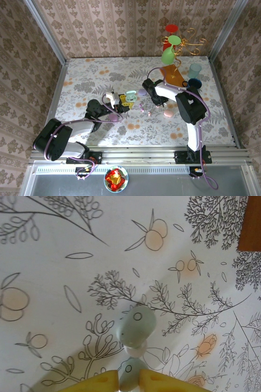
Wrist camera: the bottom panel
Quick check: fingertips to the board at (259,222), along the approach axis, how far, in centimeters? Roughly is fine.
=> about 5 centimeters
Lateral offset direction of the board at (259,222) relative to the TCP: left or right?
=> right
